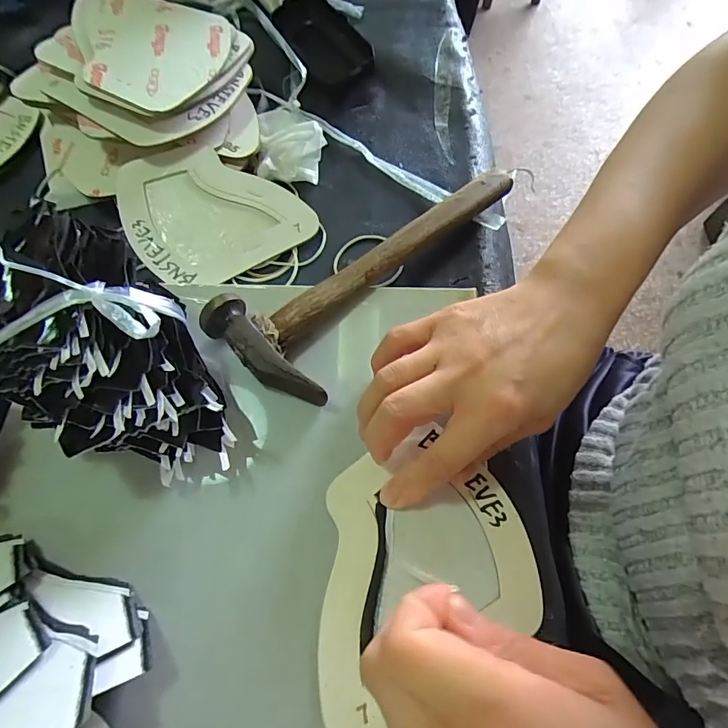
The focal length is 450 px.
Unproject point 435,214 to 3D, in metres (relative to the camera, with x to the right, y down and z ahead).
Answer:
(0.051, -0.106, 0.320)

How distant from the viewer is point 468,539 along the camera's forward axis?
235 millimetres

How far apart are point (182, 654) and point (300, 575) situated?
0.066 meters

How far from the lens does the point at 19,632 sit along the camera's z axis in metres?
0.196

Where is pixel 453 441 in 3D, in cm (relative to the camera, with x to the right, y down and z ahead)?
(4.3, 3.7, 21.6)

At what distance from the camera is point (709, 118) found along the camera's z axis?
9.92 inches

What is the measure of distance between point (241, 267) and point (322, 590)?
226mm

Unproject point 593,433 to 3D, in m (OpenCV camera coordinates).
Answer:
(0.173, 0.052, 0.341)

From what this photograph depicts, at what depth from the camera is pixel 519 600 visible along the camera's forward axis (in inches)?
8.73

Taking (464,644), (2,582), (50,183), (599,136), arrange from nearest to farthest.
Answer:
(464,644) < (2,582) < (50,183) < (599,136)

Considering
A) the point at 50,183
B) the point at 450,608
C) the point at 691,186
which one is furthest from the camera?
the point at 50,183

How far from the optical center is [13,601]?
8.32 inches

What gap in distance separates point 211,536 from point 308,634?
0.232 ft

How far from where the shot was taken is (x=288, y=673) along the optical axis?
215 millimetres

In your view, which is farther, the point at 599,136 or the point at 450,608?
the point at 599,136

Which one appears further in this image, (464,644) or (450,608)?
(450,608)

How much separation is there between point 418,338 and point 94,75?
31.7cm

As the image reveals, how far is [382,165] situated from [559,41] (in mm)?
1806

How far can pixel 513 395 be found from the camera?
21.0cm

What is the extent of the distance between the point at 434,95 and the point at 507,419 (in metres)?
0.337

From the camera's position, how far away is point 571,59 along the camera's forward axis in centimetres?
162.0

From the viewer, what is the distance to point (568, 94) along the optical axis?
152.6 centimetres

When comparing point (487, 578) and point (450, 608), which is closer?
point (450, 608)
